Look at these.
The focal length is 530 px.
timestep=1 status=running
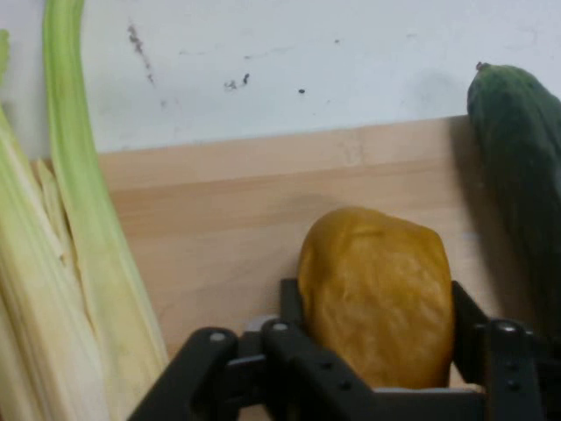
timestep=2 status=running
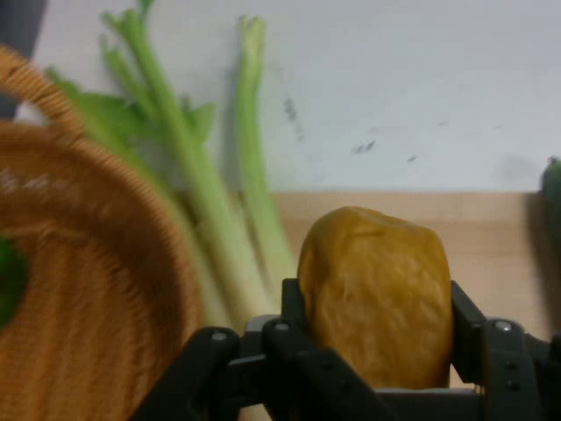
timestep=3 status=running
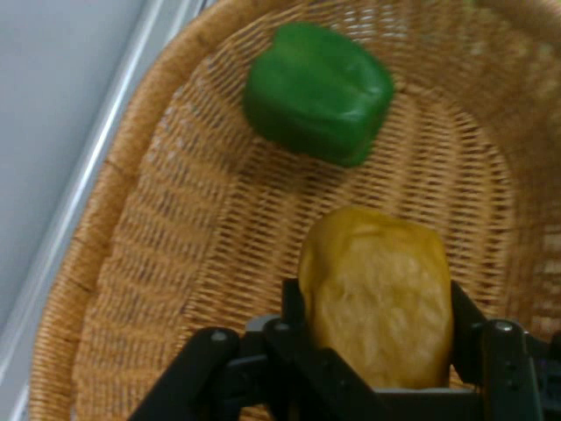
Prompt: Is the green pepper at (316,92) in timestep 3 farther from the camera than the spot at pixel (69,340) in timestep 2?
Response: no

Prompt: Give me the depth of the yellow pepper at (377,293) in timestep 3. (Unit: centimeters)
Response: about 14.9 centimeters

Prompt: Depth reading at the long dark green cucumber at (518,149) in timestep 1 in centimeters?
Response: about 19.7 centimeters

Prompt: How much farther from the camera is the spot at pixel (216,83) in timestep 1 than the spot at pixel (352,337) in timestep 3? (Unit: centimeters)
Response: 11.9 centimeters

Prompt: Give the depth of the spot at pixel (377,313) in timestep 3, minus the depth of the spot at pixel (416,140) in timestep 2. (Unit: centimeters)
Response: -22.7 centimeters

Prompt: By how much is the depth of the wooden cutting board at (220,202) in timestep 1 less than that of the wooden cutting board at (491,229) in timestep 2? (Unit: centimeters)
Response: 11.2 centimeters

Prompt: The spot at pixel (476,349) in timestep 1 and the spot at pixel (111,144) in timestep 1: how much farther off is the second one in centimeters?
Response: about 11.1 centimeters

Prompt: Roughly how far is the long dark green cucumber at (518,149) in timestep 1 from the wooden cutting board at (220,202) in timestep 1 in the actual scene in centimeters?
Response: about 11.6 centimeters

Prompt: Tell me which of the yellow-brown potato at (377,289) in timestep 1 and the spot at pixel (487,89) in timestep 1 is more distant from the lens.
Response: the spot at pixel (487,89) in timestep 1

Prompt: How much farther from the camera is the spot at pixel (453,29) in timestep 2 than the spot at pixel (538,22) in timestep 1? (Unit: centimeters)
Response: 13.9 centimeters

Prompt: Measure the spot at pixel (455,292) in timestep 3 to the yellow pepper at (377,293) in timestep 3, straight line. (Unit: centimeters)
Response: about 2.7 centimeters

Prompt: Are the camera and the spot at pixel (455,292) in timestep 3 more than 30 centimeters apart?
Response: no

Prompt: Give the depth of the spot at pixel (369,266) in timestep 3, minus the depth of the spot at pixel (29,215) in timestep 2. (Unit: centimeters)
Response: -19.2 centimeters

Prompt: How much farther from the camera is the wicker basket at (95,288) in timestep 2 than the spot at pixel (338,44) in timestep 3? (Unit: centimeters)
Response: 4.7 centimeters

